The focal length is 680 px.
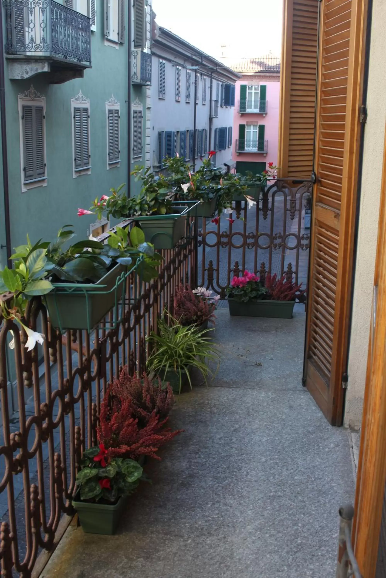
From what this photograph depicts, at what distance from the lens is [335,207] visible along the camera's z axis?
4145 millimetres

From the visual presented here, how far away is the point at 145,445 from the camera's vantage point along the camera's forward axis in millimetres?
3133

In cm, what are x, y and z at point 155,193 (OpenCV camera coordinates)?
(-25, -63, 448)

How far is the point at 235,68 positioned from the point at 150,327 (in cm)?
4468

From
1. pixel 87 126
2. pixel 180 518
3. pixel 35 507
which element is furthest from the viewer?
pixel 87 126

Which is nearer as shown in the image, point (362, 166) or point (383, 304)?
point (383, 304)

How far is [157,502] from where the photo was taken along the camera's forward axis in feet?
10.7

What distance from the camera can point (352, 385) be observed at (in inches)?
160

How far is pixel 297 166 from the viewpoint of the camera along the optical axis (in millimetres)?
6672

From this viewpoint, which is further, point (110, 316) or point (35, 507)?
point (110, 316)

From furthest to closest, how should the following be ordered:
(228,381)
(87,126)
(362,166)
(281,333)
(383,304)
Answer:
(87,126)
(281,333)
(228,381)
(362,166)
(383,304)

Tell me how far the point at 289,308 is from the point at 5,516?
347 centimetres

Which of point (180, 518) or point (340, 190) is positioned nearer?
point (180, 518)

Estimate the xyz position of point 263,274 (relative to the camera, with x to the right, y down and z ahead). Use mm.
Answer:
(786, -162, 7512)

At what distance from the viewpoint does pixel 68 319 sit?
8.21ft

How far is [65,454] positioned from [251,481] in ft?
3.67

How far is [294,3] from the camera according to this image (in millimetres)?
5965

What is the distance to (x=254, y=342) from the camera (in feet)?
19.4

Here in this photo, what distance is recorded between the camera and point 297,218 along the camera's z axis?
2816 centimetres

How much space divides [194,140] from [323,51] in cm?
2605

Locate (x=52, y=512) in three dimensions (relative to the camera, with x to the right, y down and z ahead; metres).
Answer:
(-0.58, 0.92, 2.79)

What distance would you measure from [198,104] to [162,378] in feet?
98.4

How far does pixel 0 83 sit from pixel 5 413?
32.9ft
